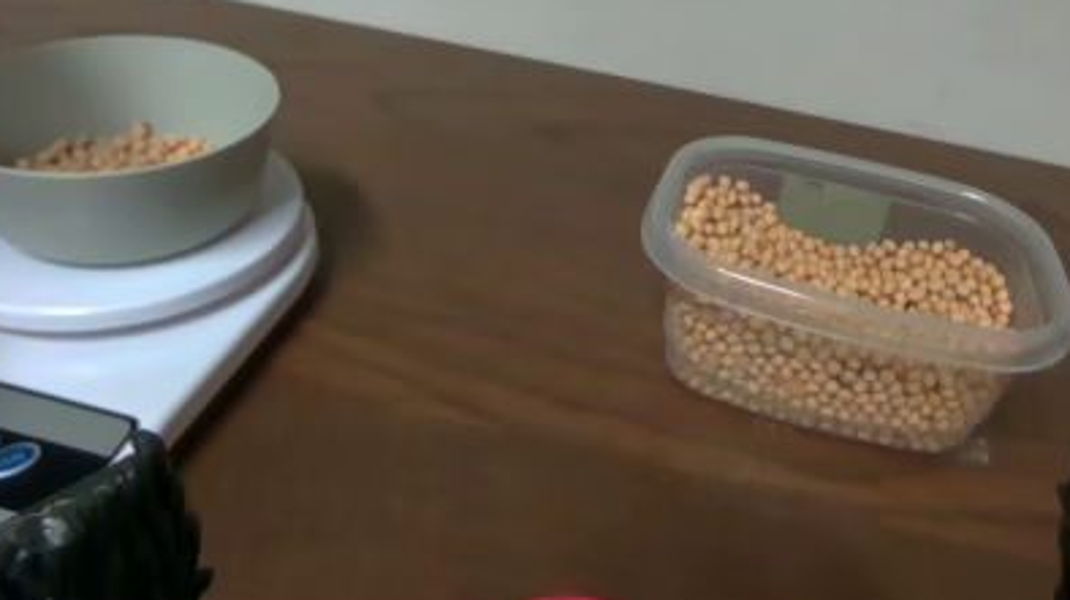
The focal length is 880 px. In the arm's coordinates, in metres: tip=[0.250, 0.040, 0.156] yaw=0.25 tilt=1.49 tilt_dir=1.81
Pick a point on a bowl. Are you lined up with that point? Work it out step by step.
Bowl: at (99, 145)
Spot straight below the gripper: below the image
Gap right in the image ≈ -0.202 m
Gap up in the image ≈ 0.260 m
Image right, in the arm's axes = (cos(yaw), sin(yaw)) = (cos(0.25), sin(0.25)) = (0.969, 0.247)
Image up, in the arm's axes = (-sin(yaw), cos(yaw)) = (-0.247, 0.969)
Move = gap right · image right + gap up · image up = -0.202 · (0.969, 0.247) + 0.260 · (-0.247, 0.969) = (-0.260, 0.202) m
Goal = tip + move = (0.250, 0.040) + (-0.260, 0.202) = (-0.010, 0.242) m
Distance to move = √((-0.260)² + 0.202²) = 0.329 m
Lined up (within 0.02 m)? 0.329 ≥ 0.02, so no
